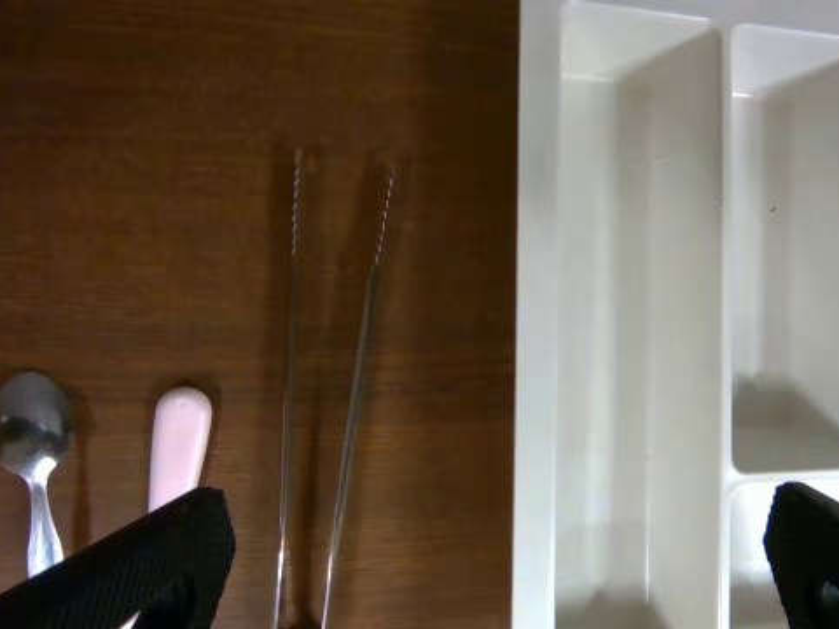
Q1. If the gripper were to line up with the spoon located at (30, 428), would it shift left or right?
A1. left

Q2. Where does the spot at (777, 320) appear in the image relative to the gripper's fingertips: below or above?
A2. above

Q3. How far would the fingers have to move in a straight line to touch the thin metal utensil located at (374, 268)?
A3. about 18cm

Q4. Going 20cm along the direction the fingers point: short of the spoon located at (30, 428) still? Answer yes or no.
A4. no

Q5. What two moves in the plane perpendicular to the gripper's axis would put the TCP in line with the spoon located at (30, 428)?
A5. left by 19cm, then down by 7cm

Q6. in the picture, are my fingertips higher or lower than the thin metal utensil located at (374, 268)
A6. lower

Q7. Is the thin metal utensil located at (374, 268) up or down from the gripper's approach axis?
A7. down

